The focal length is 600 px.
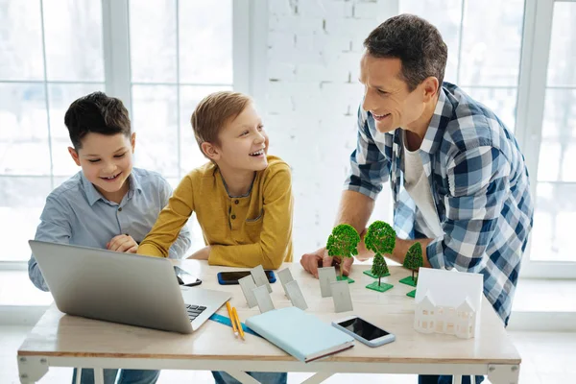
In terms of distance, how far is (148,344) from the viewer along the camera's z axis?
1398 millimetres

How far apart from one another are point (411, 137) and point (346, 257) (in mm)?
436

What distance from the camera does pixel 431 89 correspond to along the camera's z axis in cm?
170

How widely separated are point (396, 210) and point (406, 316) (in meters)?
0.65

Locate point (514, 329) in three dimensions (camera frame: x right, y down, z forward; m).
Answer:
(1.19, 0.72, 3.14)

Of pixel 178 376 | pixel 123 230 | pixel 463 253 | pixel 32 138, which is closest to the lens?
pixel 463 253

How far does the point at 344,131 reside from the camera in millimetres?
3047

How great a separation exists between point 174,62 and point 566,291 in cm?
245

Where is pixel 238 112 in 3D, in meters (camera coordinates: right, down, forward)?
(-0.16, -0.26, 1.96)

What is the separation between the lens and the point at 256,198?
6.48ft

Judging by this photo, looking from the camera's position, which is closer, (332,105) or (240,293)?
(240,293)

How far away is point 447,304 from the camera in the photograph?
144cm

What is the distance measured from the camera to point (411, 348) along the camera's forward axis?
54.7 inches

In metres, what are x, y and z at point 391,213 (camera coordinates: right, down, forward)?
(0.56, 0.12, 3.26)

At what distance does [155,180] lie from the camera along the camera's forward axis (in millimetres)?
2102

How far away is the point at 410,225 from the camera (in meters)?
2.10

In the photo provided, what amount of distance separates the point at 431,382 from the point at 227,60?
195 cm

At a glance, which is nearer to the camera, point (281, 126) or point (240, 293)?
point (240, 293)

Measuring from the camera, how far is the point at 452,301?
1.45 m

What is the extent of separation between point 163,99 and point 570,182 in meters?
2.28

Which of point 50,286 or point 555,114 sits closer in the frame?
point 50,286

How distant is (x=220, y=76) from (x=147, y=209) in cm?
129

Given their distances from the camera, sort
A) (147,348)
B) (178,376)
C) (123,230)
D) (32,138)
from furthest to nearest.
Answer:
1. (32,138)
2. (178,376)
3. (123,230)
4. (147,348)
